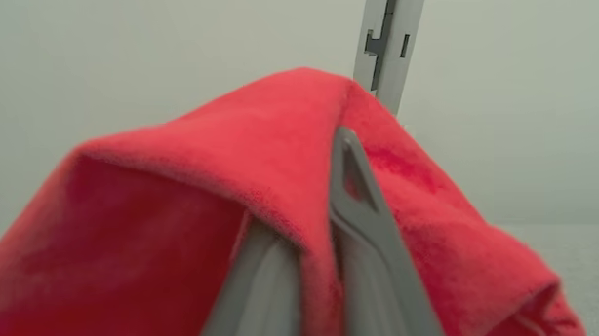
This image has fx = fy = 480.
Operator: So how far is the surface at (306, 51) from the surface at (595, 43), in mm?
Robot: 471 mm.
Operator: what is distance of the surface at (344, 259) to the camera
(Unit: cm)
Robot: 7.8 cm.
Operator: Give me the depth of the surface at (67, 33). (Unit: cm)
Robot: 58.4 cm.
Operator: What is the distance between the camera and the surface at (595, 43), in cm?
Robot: 73.0 cm.
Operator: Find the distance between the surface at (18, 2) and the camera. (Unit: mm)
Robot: 555 mm.
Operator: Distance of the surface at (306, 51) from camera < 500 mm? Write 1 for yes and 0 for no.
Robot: 0
